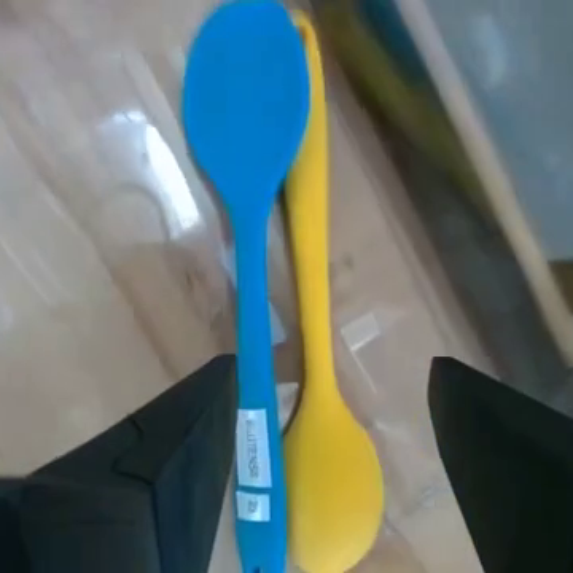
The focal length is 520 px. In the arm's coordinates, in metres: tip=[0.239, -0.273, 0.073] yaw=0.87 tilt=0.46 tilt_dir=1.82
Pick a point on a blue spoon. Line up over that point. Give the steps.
Blue spoon: pixel (245, 303)
Spot straight below the gripper: (266, 348)
Offset right in the picture ≈ -0.007 m
Offset up in the picture ≈ 0.014 m
Picture right, in the arm's axes = (cos(yaw), sin(yaw)) = (cos(0.87), sin(0.87)) = (0.645, 0.764)
Picture up, in the arm's axes = (-sin(yaw), cos(yaw)) = (-0.764, 0.645)
Move = offset right · picture right + offset up · picture up = -0.007 · (0.645, 0.764) + 0.014 · (-0.764, 0.645) = (-0.015, 0.004) m
New position = tip + move = (0.239, -0.273) + (-0.015, 0.004) = (0.224, -0.269) m
Distance to move = √((-0.015)² + 0.004²) = 0.016 m
Lined up to begin with (within 0.02 m)? 0.016 < 0.02, so yes
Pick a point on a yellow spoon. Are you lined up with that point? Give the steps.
Yellow spoon: pixel (317, 398)
Spot straight below the gripper: (266, 348)
Offset right in the picture ≈ 0.020 m
Offset up in the picture ≈ -0.019 m
Picture right, in the arm's axes = (cos(yaw), sin(yaw)) = (cos(0.87), sin(0.87)) = (0.645, 0.764)
Picture up, in the arm's axes = (-sin(yaw), cos(yaw)) = (-0.764, 0.645)
Move = offset right · picture right + offset up · picture up = 0.020 · (0.645, 0.764) + (-0.019) · (-0.764, 0.645) = (0.027, 0.003) m
New position = tip + move = (0.239, -0.273) + (0.027, 0.003) = (0.266, -0.270) m
Distance to move = √(0.027² + 0.003²) = 0.027 m
Lined up (within 0.02 m)? 0.027 ≥ 0.02, so no
